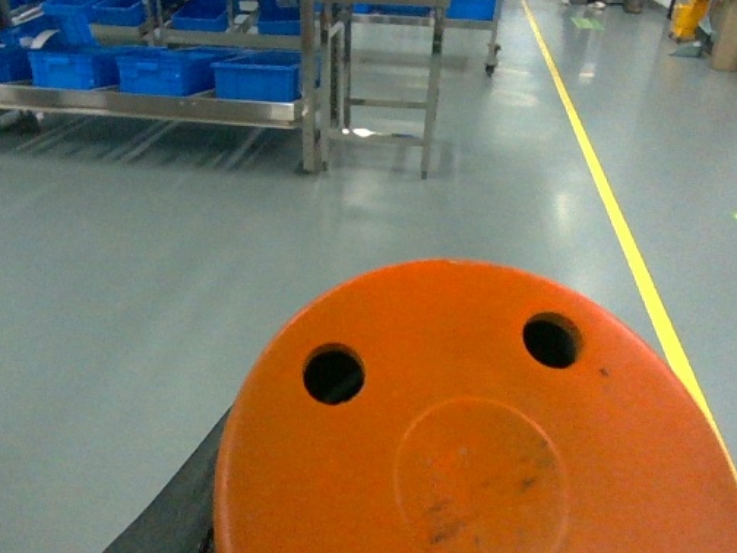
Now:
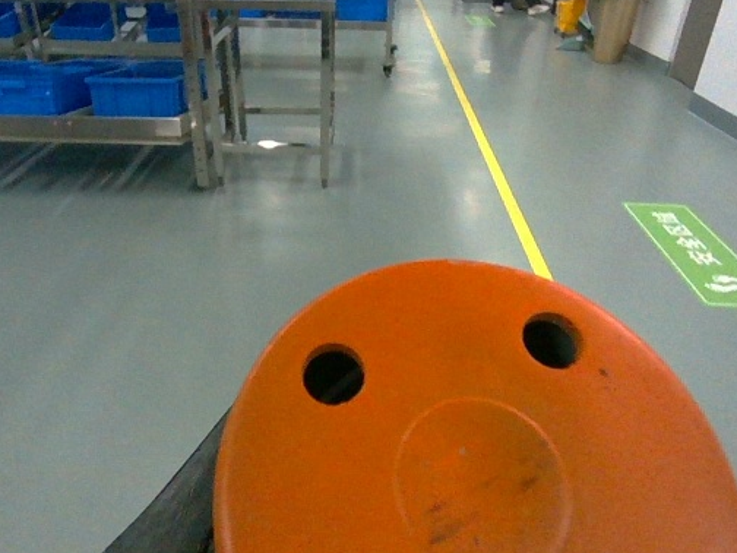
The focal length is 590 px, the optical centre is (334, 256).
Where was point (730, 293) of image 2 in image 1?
out of view
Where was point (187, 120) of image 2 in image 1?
[300, 107]
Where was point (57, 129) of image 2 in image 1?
[181, 109]
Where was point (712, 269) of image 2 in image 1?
out of view
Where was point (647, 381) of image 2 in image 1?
on the gripper
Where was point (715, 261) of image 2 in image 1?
out of view
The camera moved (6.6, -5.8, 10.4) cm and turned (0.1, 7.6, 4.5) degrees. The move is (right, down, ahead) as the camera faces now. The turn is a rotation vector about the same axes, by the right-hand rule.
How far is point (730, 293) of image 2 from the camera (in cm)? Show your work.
In image 1: out of view, so can't triangulate
Depth ≈ 194.3 cm
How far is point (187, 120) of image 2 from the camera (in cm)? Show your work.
In image 1: (300, 107)
Lens distortion: small
Without the rotation = (300, 107) rotated by (-0.1, -7.6, -4.5) degrees = (209, 112)
Disparity in x = 209 - 187 = 22 px
Pixels from centre = 209 - 334 = -125 px
Depth = (focal length · move right - pixels from centre · move ahead) / disparity = (590 · 6.6 - (-125) · 10.4) / 22 = (3894 - (-1300)) / 22 = 5194 / 22 = 236.1 cm
